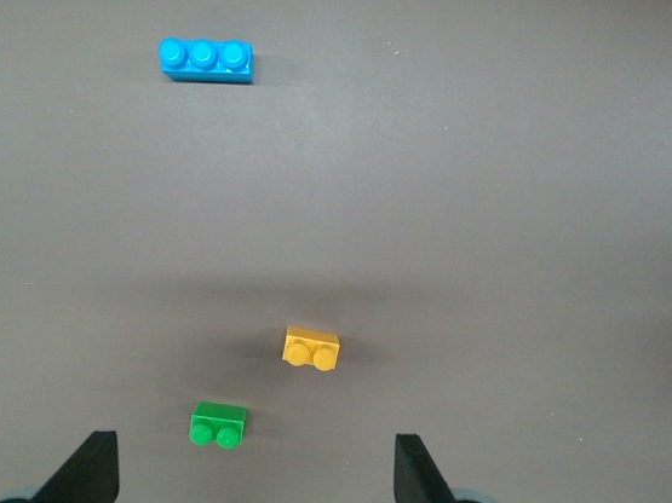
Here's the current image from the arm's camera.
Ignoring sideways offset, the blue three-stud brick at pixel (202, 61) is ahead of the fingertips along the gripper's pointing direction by 13 inches.
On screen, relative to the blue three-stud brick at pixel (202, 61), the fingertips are lower.
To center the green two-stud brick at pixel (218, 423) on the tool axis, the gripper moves 3 inches left and 6 inches down.
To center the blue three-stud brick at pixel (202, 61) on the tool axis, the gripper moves 3 inches left and 10 inches up.
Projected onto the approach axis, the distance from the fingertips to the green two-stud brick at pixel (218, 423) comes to 15 inches.
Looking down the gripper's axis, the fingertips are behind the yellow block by 15 inches.
